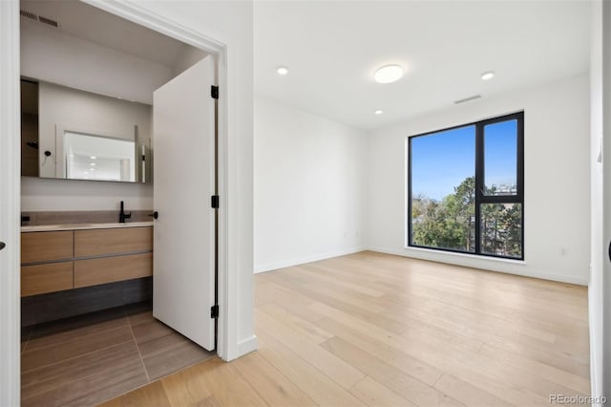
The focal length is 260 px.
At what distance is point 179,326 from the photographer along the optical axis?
6.53 ft

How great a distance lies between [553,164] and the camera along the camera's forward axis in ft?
11.0

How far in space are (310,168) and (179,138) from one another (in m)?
2.75

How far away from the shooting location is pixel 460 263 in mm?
4168

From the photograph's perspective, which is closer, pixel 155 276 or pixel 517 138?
pixel 155 276

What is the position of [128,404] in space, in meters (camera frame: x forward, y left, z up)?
(1.30, 0.89, -1.01)

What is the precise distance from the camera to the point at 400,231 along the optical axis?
4969 mm

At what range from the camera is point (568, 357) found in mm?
1672

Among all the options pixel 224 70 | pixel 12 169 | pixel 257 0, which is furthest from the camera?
pixel 257 0

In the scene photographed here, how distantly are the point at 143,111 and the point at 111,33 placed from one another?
688mm

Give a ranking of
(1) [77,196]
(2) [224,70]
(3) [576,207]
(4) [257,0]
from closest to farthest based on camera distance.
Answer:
1. (2) [224,70]
2. (4) [257,0]
3. (1) [77,196]
4. (3) [576,207]

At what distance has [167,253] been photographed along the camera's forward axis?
83.4 inches

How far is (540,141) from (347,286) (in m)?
3.19

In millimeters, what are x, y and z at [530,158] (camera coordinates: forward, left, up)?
(3518, -3055, 616)

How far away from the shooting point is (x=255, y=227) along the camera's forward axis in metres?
3.76

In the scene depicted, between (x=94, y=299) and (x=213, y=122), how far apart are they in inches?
81.8

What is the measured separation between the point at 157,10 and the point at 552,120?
175 inches

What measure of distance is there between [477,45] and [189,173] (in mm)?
2981

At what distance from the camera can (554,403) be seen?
1.30 meters

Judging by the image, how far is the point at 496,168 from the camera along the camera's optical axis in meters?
3.92

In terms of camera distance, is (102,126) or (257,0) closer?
(257,0)

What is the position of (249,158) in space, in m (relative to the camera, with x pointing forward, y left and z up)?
(1.79, 0.39, 0.31)
